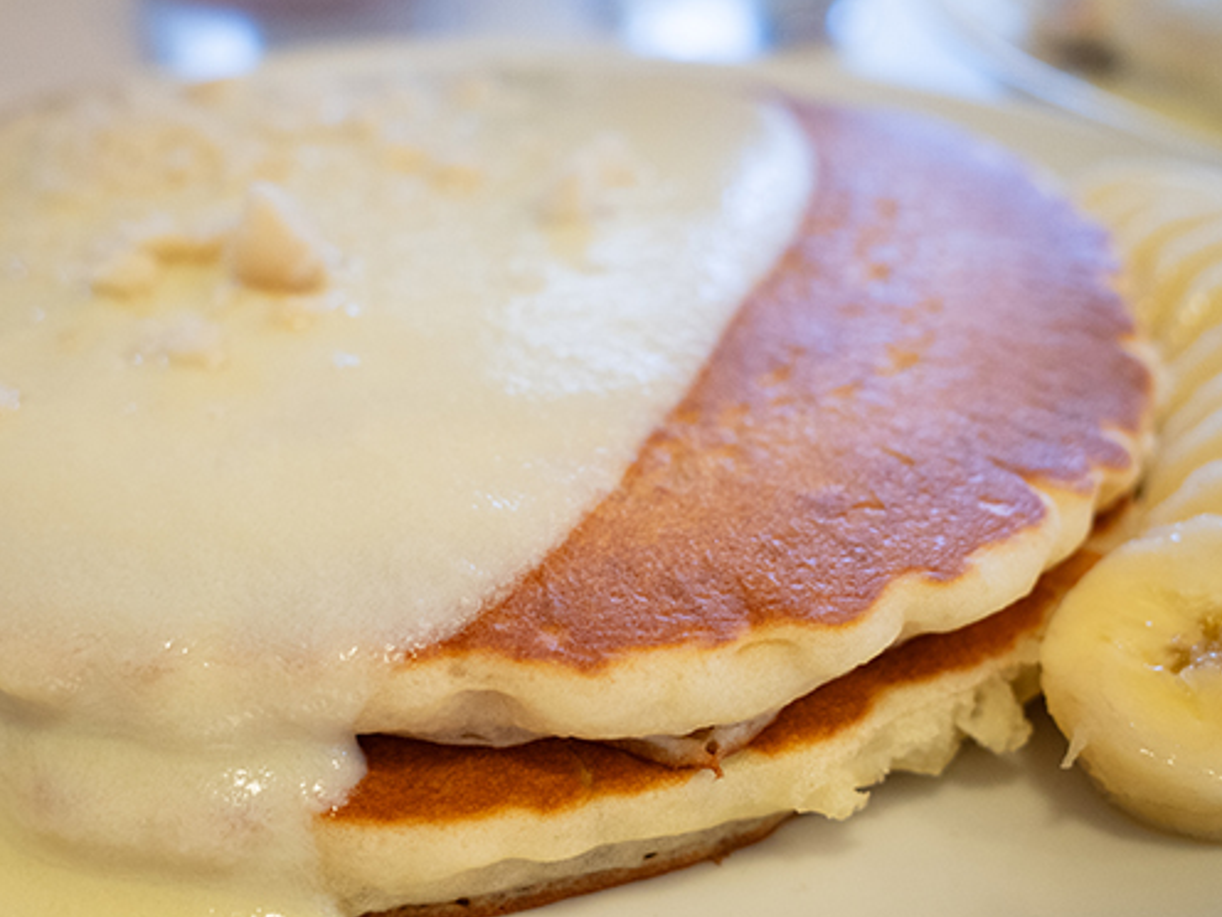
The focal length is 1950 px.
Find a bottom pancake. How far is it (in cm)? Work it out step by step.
Pixel: (659, 809)
Endpoints: (326, 876), (1035, 676)
Span in the image = √((1035 − 326)² + (876 − 676)²) = 737 px
True span ≈ 6.2 cm
Depth = focal length × true span ÷ span in the image = 1950 × 6.2 ÷ 737 = 16.4 cm
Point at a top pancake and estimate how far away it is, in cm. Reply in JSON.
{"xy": [245, 481], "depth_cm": 16.8}
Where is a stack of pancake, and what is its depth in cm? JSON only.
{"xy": [590, 654], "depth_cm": 16.1}
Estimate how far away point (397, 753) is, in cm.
16.7
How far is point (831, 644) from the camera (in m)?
0.163
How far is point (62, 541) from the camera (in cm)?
16.6
